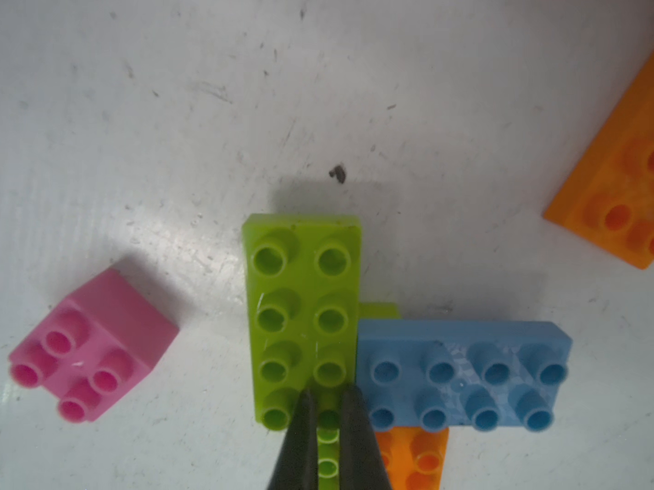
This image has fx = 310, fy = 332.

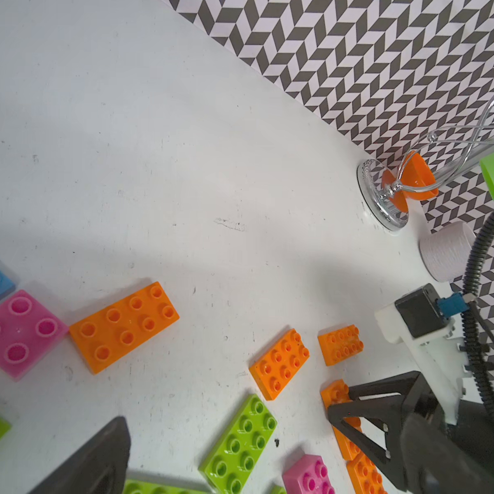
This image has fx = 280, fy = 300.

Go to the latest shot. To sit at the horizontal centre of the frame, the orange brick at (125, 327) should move right.
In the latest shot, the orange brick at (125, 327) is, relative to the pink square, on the right.
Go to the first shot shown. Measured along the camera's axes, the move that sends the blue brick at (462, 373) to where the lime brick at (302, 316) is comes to 4.7 cm left, 1.7 cm up and 0.7 cm back.
